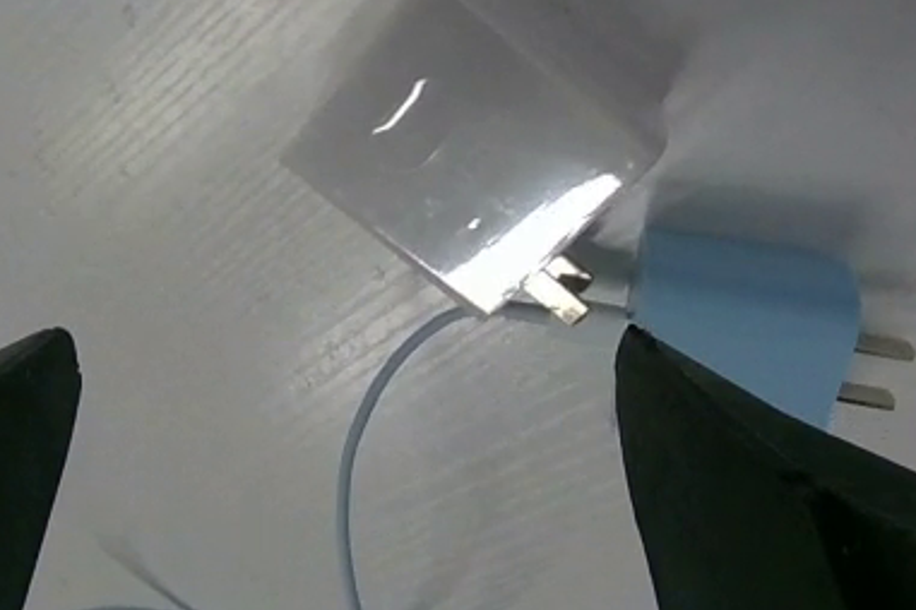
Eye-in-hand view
The fingertips would draw level with the white adapter after a forward move of 51 mm.
Measured sideways from the fingers, the position of the white adapter is 27 mm to the right.
